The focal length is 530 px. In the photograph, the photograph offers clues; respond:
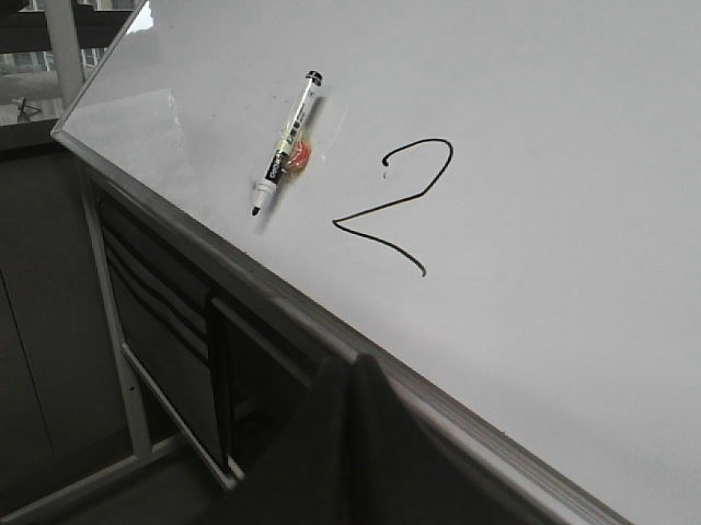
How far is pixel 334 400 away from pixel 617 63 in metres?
0.316

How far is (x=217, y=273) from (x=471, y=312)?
26.5cm

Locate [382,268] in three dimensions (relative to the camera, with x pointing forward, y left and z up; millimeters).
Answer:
(370, -19, -12)

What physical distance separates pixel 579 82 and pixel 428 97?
0.112 metres

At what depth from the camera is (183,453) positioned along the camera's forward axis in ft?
4.443

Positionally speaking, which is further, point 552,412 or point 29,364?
point 29,364

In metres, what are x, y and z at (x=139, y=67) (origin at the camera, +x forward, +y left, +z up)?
(0.772, 0.307, 0.263)

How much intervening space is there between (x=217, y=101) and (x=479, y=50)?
1.053ft

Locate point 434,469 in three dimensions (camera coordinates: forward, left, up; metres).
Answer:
(0.073, -0.011, -0.030)

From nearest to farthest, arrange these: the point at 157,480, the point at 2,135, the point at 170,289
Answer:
the point at 170,289 < the point at 2,135 < the point at 157,480

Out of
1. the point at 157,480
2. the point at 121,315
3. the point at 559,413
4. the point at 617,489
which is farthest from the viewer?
the point at 157,480

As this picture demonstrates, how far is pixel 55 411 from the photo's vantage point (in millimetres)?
1169

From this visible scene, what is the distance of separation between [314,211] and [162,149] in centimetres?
29.2

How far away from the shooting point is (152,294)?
77.8cm

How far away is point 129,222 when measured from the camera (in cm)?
75.0

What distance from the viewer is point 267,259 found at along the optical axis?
44.5 cm

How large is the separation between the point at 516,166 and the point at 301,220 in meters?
0.179

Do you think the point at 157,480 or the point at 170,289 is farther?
the point at 157,480

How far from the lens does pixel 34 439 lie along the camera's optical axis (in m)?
1.165

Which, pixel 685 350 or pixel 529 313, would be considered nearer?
pixel 685 350

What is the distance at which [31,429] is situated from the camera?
1.155m

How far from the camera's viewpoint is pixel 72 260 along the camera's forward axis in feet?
3.474

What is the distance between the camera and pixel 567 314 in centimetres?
28.5
